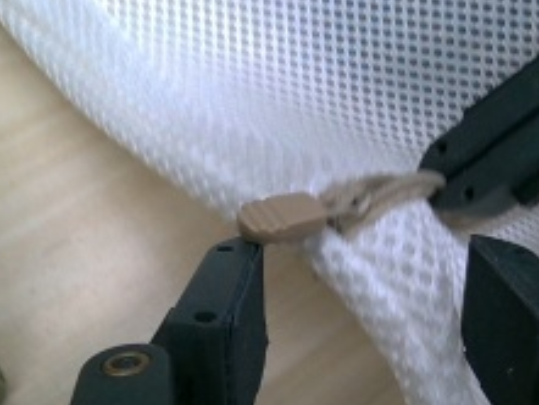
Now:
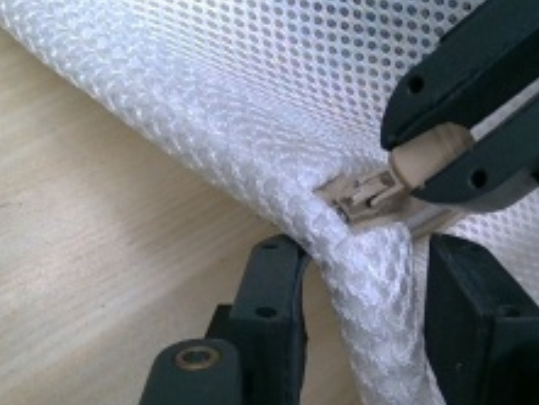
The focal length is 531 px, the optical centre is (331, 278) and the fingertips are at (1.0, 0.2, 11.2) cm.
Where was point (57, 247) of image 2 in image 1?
[111, 277]
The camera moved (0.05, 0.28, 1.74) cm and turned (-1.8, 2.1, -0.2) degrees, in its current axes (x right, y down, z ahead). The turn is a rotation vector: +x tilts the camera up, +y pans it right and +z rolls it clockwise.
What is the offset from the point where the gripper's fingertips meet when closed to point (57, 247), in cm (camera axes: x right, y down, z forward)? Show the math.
Match in image 1: (111, 277)
Lens distortion: small
Corrected for the turn = (111, 277) rotated by (1.8, -2.1, 0.2) degrees = (88, 259)
Shift in x = 88 - 57 = 31 px
Pixels from centre = 88 - 331 = -243 px
Depth = (focal length · move right - pixels from centre · move ahead) / shift = (531 · 0.05 - (-243) · 1.74) / 31 = (26.55 - (-422.82)) / 31 = 449.37 / 31 = 14.5 cm
Right of the camera = (x - centre x) · depth / focal length = (57 - 331) · 14.5 / 531 = -7.5 cm
Down from the camera = (y - centre y) · depth / focal length = (247 - 278) · 14.5 / 531 = -0.8 cm
From the fingertips = (right, down, depth) - fingertips = (-7.5, -0.8, 14.5) - (1.0, 0.2, 11.2) = (-8.5, -1.0, 3.3) cm
If I closed now, would that point be between the fingertips? no
